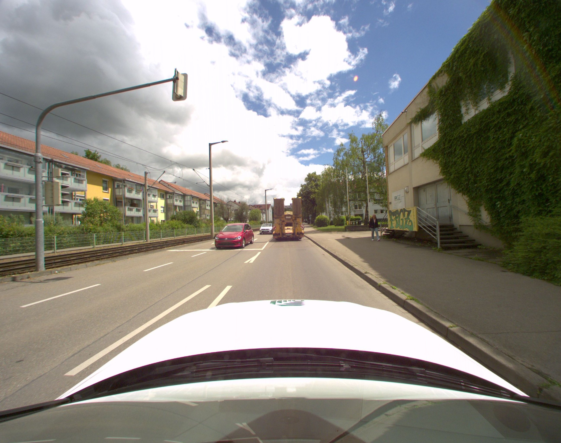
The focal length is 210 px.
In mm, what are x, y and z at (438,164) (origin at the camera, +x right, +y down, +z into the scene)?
(7745, -2758, 10546)

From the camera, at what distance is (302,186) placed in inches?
2585

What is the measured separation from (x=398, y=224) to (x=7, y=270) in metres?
18.8

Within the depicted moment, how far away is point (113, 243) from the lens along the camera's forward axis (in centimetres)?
2021

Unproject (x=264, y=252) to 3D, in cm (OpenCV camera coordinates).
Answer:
(-107, 172, 1125)

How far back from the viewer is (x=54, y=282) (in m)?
6.08

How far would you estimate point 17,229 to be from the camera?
13.6 meters

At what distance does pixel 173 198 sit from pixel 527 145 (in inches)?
1980

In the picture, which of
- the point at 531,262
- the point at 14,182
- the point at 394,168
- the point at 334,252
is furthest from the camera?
the point at 14,182

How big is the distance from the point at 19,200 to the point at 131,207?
48.5 feet

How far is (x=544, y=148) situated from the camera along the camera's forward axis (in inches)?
210

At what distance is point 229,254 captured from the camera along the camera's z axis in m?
10.8

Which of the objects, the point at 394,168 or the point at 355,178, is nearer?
the point at 394,168

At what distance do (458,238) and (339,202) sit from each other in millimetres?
20584

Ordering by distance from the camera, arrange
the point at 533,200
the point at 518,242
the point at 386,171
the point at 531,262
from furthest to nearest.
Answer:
1. the point at 386,171
2. the point at 533,200
3. the point at 518,242
4. the point at 531,262

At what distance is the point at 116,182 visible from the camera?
2983 cm

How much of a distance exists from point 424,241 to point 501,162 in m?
5.18

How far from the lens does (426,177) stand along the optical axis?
11635mm

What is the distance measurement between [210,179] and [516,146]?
67.4 feet

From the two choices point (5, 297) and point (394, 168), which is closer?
point (5, 297)

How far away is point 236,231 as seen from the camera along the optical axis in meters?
15.5

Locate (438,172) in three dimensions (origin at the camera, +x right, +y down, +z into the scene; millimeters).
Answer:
(7732, -2375, 10506)

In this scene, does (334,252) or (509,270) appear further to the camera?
(334,252)
